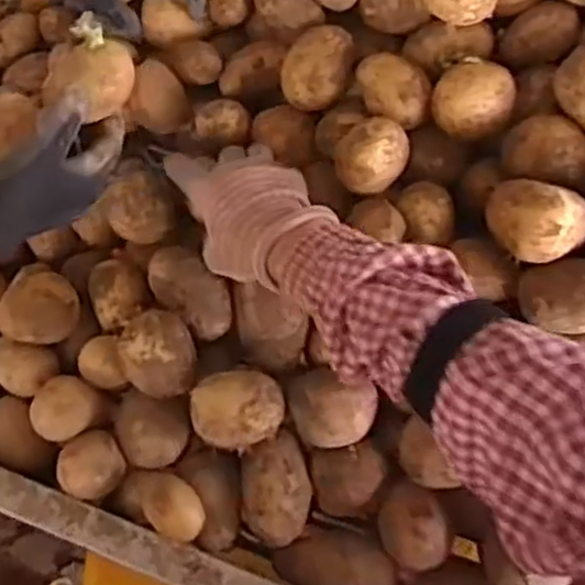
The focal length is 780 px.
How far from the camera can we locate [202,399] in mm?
560

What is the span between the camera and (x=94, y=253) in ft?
2.131

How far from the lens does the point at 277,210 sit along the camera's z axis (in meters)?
0.540

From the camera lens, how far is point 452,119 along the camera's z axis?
22.37 inches

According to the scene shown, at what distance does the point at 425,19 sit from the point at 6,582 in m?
1.110

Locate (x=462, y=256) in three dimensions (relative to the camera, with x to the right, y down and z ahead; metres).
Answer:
(0.120, -0.028, 0.573)

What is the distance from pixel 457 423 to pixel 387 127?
223 mm

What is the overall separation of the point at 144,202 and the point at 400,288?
9.07 inches

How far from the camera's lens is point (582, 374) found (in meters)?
0.378

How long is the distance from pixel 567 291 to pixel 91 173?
0.319 metres

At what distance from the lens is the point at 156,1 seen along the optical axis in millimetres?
662

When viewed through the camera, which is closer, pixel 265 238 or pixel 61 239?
pixel 265 238

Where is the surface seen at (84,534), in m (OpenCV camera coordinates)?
(-0.144, 0.162, 0.563)

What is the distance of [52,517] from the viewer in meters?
0.563

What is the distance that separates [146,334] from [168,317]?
0.022m

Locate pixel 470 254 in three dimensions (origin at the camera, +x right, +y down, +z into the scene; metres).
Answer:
(0.124, -0.029, 0.567)

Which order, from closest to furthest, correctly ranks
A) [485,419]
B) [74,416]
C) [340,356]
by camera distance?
1. [485,419]
2. [340,356]
3. [74,416]

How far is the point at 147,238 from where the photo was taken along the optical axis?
0.608 meters

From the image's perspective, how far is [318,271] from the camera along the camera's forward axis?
0.484m

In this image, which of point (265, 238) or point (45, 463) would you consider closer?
point (265, 238)

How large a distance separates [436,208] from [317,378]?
5.89 inches

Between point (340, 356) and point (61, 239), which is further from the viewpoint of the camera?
point (61, 239)

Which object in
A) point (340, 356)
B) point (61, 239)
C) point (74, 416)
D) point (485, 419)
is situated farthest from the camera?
point (61, 239)
